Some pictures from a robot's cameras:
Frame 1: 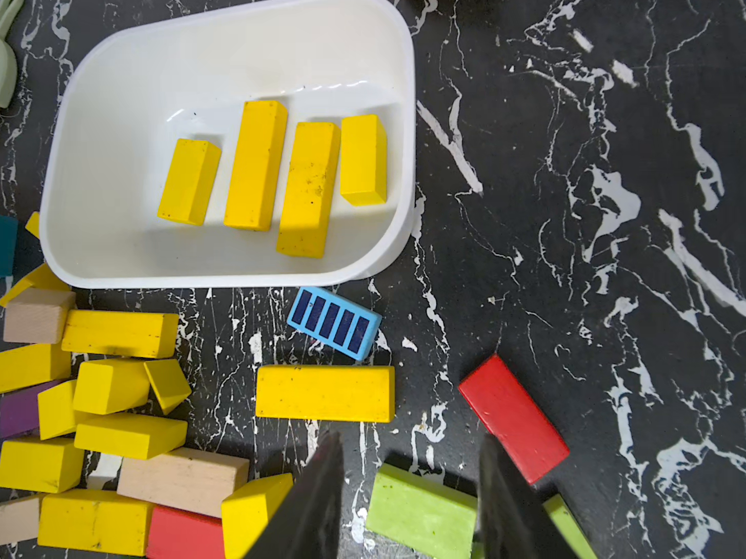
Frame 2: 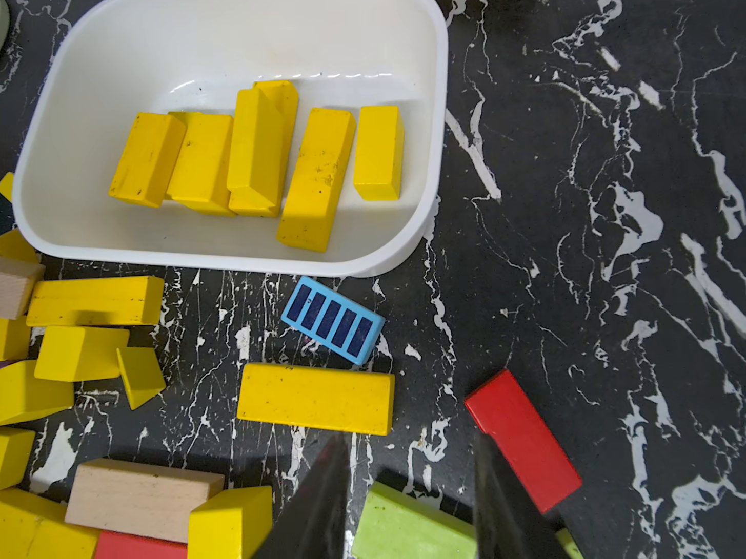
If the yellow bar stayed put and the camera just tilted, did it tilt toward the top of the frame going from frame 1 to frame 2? Yes.
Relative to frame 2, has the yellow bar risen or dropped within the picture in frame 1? Risen.
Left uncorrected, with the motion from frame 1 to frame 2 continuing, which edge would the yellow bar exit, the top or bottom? Bottom.
